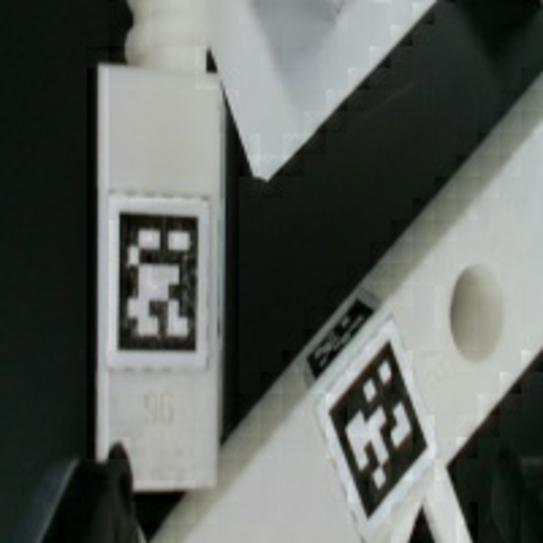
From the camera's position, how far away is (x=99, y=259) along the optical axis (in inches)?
4.44

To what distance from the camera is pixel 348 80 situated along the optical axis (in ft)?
0.467

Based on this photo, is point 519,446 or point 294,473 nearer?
point 294,473

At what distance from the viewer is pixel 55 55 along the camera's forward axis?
139 mm

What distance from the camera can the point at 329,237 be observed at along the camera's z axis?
14.4 centimetres

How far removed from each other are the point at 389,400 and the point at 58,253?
0.348ft

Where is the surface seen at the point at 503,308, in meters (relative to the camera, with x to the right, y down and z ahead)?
(0.064, 0.006, 0.117)

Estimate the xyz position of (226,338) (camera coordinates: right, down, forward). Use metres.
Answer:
(-0.015, 0.012, 0.143)

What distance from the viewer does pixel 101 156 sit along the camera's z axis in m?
0.113

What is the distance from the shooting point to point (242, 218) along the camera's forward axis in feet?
0.468

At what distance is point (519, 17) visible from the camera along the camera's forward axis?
0.144 m

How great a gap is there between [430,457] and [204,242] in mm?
69

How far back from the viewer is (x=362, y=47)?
0.142 meters

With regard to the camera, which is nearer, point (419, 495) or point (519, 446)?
point (419, 495)

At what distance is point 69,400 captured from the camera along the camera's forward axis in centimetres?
14.2

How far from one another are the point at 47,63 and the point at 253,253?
74mm

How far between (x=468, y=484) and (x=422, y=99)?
7.7 centimetres

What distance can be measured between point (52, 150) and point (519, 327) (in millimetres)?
144

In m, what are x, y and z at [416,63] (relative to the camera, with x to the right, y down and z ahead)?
(0.049, -0.040, 0.143)

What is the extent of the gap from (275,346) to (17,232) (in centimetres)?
8.5

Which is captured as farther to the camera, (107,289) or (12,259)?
(12,259)
